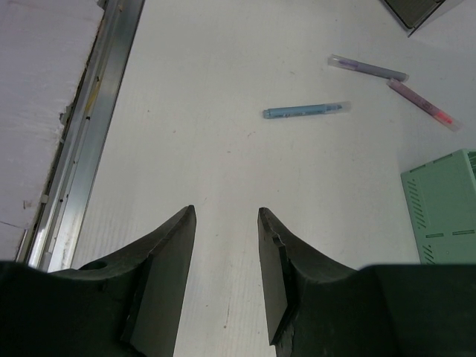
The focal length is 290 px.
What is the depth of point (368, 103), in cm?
39.3
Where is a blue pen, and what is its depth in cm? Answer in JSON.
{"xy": [339, 107], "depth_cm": 37.7}
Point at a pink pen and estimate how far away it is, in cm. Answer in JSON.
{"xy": [400, 88], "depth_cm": 40.3}
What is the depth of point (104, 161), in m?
0.305
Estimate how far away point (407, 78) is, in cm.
41.3
